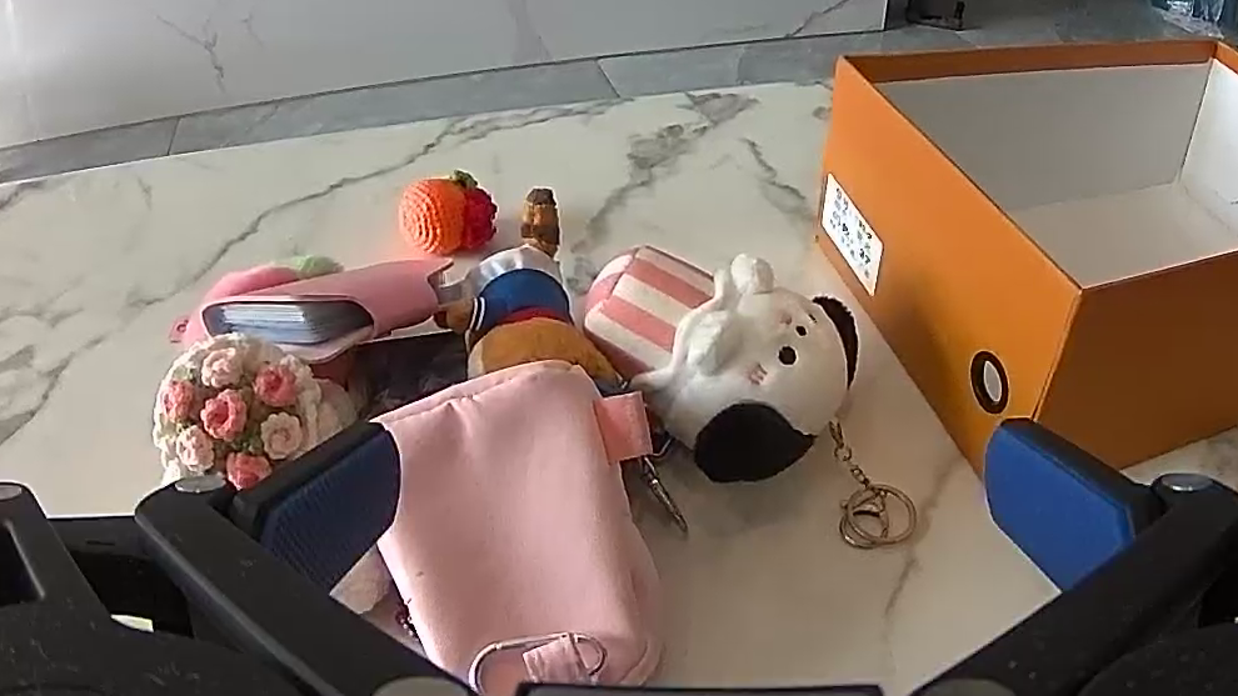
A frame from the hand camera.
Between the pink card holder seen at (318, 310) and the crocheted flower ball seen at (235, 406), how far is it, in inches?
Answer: ~2.3 in.
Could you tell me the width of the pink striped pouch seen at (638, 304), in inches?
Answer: ~1.7 in.
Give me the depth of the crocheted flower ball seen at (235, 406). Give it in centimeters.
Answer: ~29.9 cm.
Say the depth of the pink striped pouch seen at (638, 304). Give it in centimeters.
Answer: ~38.2 cm.
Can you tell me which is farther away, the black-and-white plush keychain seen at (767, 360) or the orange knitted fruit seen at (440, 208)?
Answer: The orange knitted fruit.
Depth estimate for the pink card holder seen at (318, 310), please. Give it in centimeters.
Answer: ~34.6 cm.
